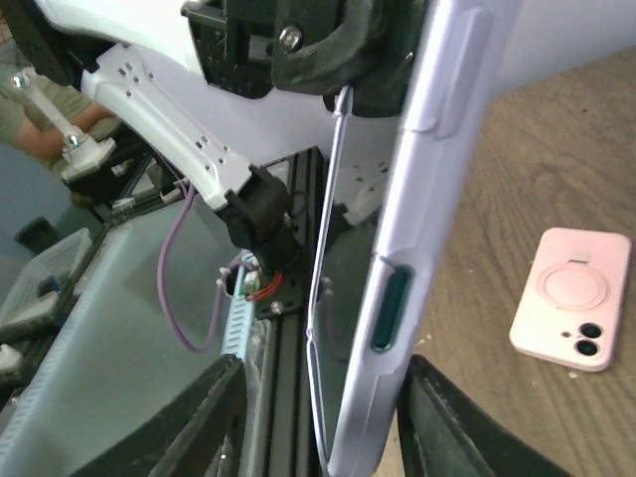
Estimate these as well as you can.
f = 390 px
In this image, the depth of the phone @ (568, 312) is roughly 0.347 m.
Aligning the TCP with the phone @ (568, 312) requires a shift to the right.
